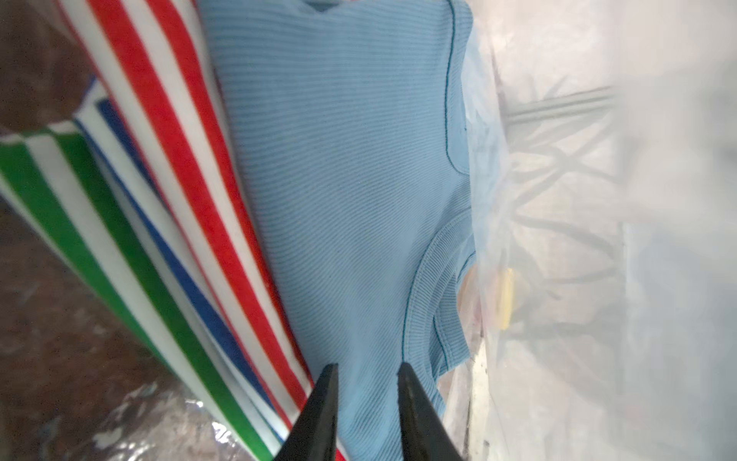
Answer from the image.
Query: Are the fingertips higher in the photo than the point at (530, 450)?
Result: Yes.
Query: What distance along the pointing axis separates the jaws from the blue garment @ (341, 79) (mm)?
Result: Still 45 mm.
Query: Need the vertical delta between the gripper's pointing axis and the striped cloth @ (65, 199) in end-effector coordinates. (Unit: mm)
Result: I'd say 67 mm up.
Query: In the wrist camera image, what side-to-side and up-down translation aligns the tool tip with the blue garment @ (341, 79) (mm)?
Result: Correction is 9 mm left and 91 mm up.
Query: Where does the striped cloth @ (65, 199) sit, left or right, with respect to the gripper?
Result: I'd say left.
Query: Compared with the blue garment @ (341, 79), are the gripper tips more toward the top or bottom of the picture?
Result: The gripper tips are closer to the bottom edge than the blue garment @ (341, 79).
